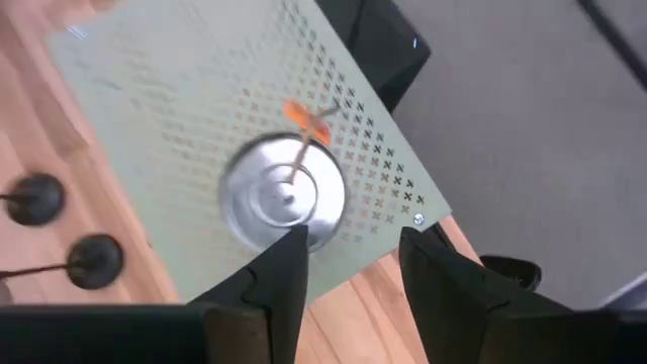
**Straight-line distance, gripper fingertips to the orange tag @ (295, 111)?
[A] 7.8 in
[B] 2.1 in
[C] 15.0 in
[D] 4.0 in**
A

